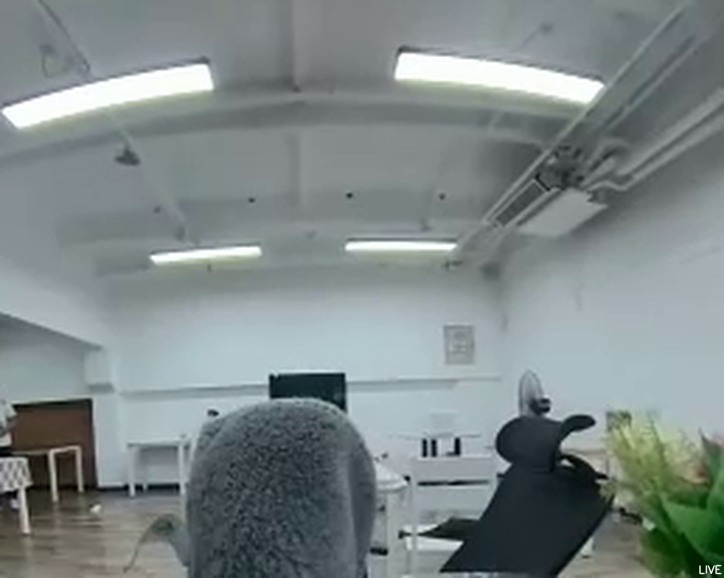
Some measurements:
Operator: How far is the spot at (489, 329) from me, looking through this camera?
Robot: 5.86 meters
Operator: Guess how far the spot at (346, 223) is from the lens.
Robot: 5.12 meters
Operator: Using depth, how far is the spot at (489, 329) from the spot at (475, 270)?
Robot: 0.82 meters
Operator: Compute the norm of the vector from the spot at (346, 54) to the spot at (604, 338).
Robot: 3.23 meters
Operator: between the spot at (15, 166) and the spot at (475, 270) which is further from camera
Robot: the spot at (475, 270)
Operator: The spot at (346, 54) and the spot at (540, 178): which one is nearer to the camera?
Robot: the spot at (346, 54)
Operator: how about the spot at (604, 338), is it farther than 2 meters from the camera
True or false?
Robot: true
